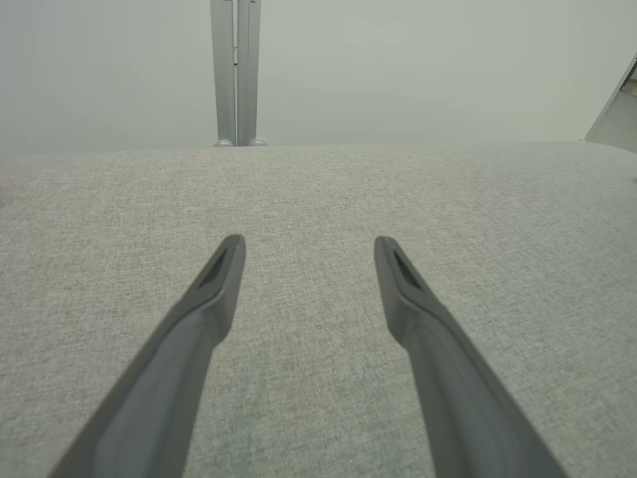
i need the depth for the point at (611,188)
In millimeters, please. 350 mm
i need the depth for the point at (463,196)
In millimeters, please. 279 mm
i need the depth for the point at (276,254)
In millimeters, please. 190 mm
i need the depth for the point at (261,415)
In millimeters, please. 124 mm
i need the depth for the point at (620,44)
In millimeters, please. 766 mm
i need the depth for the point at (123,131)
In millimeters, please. 534 mm
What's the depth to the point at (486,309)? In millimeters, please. 183 mm
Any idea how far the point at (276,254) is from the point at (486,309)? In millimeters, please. 120 mm
